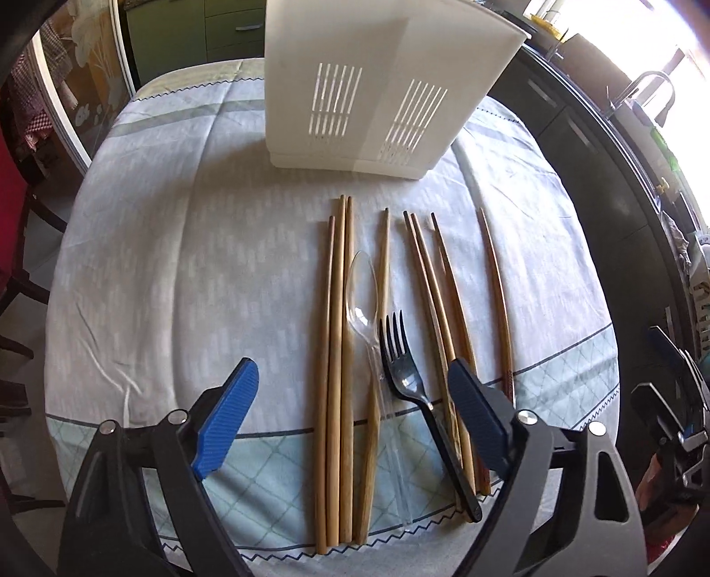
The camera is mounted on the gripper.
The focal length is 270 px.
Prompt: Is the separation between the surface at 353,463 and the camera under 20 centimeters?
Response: Yes.

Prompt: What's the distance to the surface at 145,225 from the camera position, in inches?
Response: Estimated at 6.2 inches.

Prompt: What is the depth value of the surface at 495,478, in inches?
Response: 6.0 inches from the camera.

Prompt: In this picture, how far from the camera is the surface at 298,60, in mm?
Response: Approximately 106 millimeters.

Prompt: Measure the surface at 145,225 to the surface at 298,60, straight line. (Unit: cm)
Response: Estimated: 15.6 centimeters.

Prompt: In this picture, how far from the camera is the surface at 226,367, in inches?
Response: 5.7 inches from the camera.

